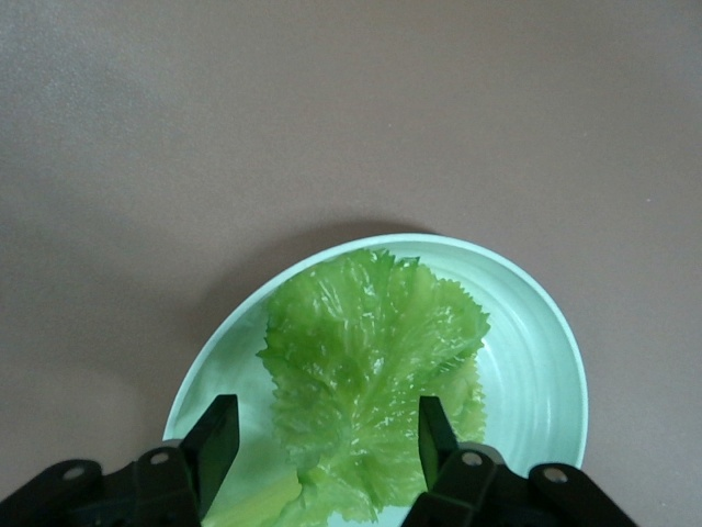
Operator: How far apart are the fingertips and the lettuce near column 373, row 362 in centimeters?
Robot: 3.2 cm.
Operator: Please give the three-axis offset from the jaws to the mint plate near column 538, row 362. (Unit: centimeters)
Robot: 10.1 cm right; 1.1 cm up; 4.7 cm forward.
